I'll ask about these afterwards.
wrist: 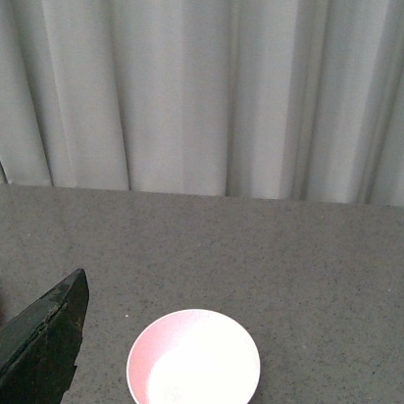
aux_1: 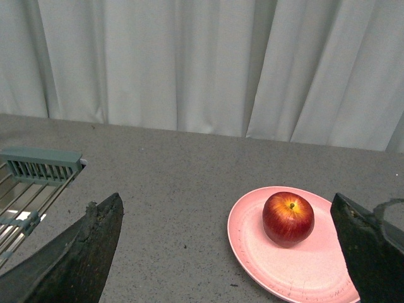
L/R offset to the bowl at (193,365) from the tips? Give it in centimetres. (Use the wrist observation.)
Left: 2.4 centimetres.

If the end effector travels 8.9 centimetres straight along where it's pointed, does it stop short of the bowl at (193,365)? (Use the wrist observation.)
Yes.

